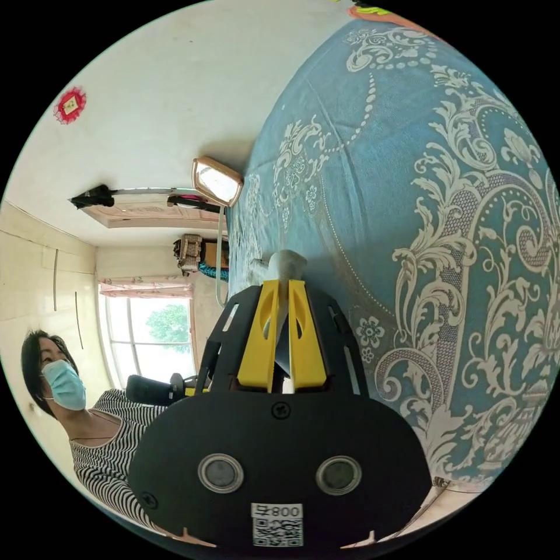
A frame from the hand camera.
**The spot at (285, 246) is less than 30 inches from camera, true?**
Yep.

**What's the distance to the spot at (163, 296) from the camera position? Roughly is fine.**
The depth is 108 inches.

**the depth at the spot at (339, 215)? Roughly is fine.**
The spot at (339, 215) sits about 9 inches away.

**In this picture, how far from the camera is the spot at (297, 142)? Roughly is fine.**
Close to 13 inches.

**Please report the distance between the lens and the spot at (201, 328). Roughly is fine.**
I'd estimate 124 inches.

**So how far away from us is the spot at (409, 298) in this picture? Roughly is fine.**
5 inches, roughly.

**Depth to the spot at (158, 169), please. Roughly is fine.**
Depth: 31 inches.

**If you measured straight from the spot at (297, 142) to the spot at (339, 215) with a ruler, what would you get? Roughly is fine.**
My estimate is 11 inches.

